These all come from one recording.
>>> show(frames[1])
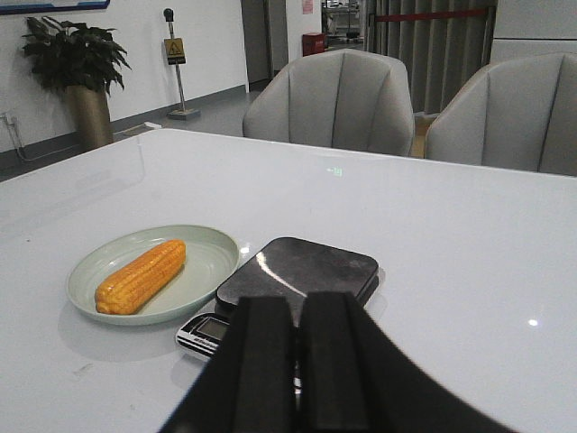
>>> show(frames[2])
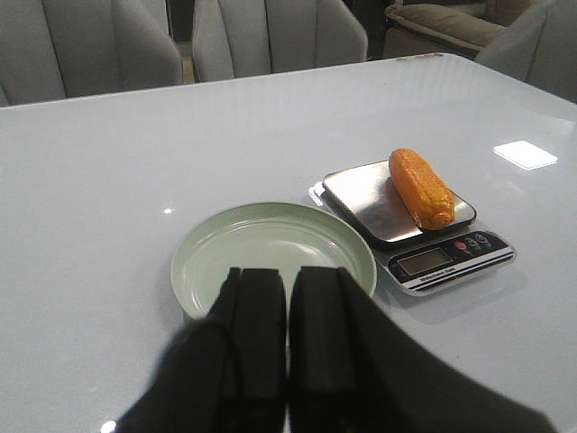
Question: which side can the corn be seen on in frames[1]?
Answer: Left

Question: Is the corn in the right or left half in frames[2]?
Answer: Right

